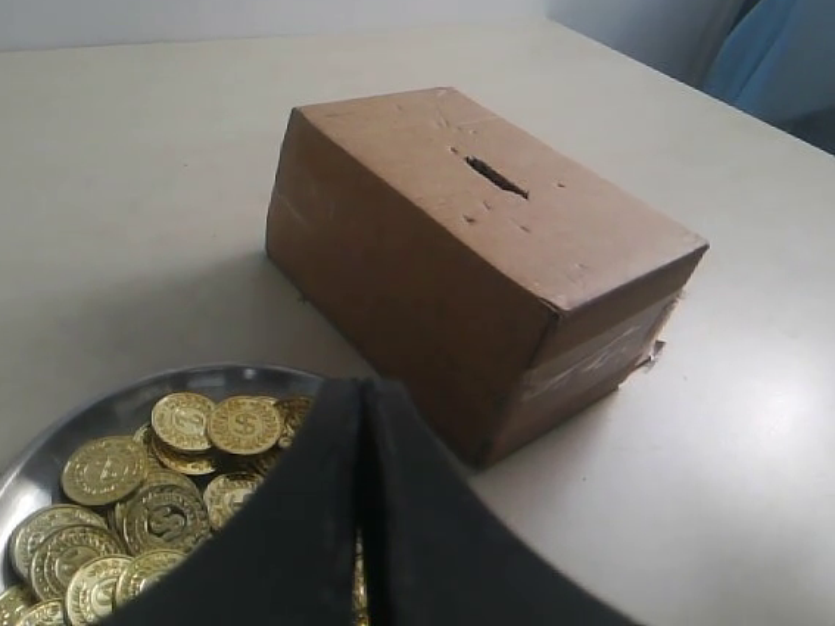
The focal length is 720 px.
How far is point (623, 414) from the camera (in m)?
0.422
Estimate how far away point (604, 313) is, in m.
0.333
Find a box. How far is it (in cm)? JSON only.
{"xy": [467, 257], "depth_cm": 33.1}
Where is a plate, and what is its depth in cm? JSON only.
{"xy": [41, 455], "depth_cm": 31.3}
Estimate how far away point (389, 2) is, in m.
0.925
